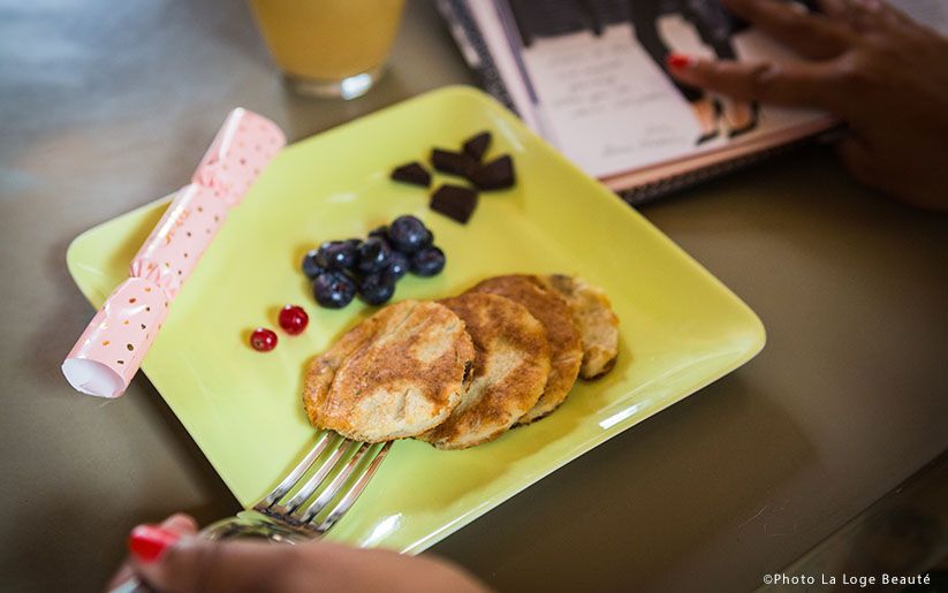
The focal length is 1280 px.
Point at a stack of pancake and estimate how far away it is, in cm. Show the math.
Pixel: (464, 362)
Edges: (303, 403), (616, 320)
Span in the image = √((616 - 303)² + (403 - 320)²) = 324 px
Real span ≈ 11.9 cm
Distance = focal length × real span / span in the image = 1280 × 11.9 / 324 = 47.0 cm
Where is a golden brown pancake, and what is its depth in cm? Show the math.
Pixel: (392, 374)
Edges: (308, 416), (468, 335)
Span in the image = √((468 - 308)² + (416 - 335)²) = 179 px
Real span ≈ 6.5 cm
Distance = focal length × real span / span in the image = 1280 × 6.5 / 179 = 46.5 cm
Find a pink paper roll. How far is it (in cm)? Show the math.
Pixel: (171, 256)
Edges: (83, 392), (263, 118)
Span in the image = √((263 - 83)² + (392 - 118)²) = 328 px
Real span ≈ 12.8 cm
Distance = focal length × real span / span in the image = 1280 × 12.8 / 328 = 50.0 cm
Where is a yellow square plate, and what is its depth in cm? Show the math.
Pixel: (493, 243)
Edges: (90, 301), (746, 306)
Span in the image = √((746 - 90)² + (306 - 301)²) = 656 px
Real span ≈ 26.2 cm
Distance = focal length × real span / span in the image = 1280 × 26.2 / 656 = 51.1 cm
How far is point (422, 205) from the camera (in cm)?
56.5
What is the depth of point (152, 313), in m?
0.481
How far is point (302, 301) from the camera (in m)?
0.519
